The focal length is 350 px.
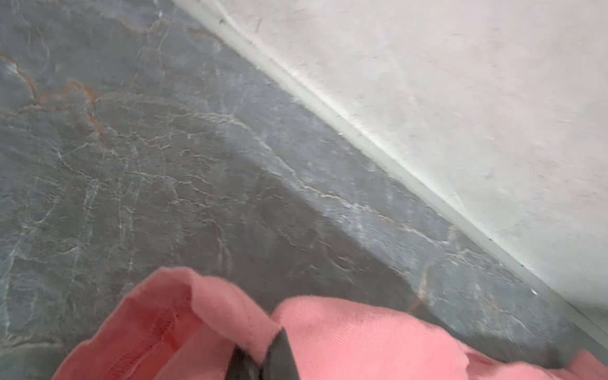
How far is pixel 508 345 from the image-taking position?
0.34 m

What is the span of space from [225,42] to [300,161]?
8.4 centimetres

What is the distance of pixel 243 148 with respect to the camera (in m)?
0.20

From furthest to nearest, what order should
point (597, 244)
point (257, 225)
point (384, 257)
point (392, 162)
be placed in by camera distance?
point (597, 244) → point (392, 162) → point (384, 257) → point (257, 225)

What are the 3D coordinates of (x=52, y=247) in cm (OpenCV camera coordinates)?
(-10.1, 2.1, 13.3)

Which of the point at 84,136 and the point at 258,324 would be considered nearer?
the point at 258,324

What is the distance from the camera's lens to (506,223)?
36.9 centimetres

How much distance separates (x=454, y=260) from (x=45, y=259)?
0.955 ft

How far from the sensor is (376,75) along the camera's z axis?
9.65 inches

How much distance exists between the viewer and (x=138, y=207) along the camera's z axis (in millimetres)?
157

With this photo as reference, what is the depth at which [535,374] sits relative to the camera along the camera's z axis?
0.30 m

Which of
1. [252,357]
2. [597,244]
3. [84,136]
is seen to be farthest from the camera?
[597,244]

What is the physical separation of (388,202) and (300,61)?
118 mm

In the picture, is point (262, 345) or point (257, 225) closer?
point (262, 345)

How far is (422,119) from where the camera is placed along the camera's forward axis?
0.892 ft

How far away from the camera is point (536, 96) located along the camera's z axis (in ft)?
0.77

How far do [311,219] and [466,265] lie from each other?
171mm

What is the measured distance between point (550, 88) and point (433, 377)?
175 millimetres

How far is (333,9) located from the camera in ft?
0.68

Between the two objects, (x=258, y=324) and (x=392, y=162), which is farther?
(x=392, y=162)

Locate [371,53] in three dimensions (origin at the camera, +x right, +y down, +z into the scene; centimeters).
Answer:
(4.3, -8.4, 23.0)

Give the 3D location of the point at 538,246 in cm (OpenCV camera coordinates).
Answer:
(23.2, 5.0, 39.1)

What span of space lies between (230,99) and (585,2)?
7.24 inches
